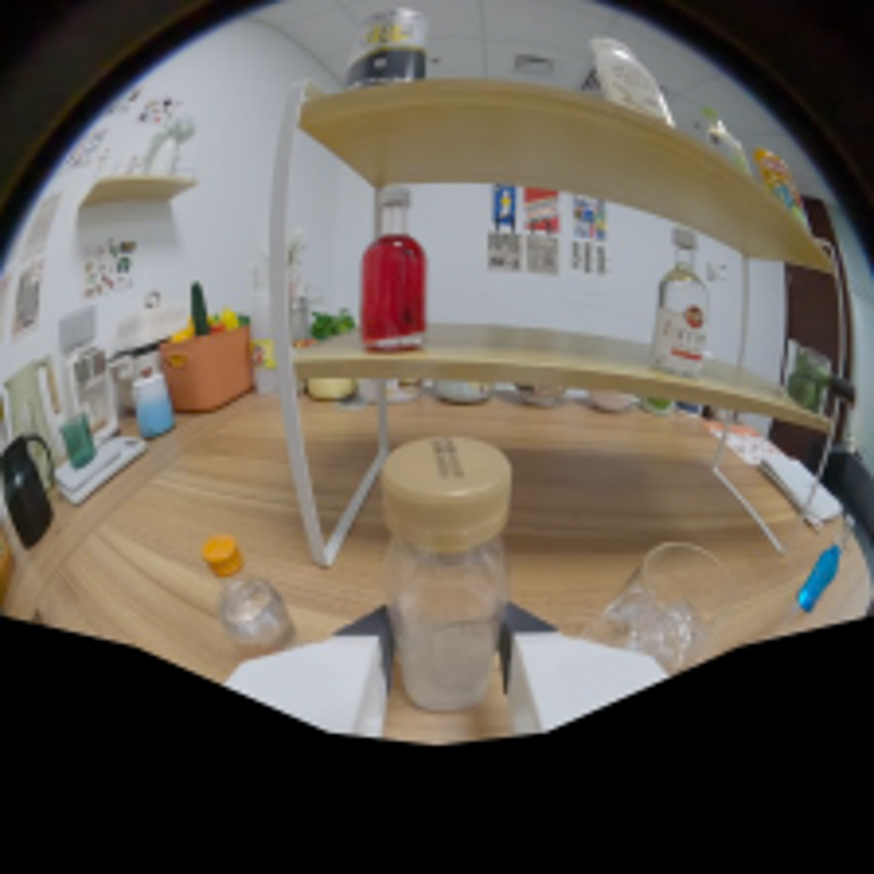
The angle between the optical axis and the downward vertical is 66 deg.
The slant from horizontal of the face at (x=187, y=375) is 85 deg.
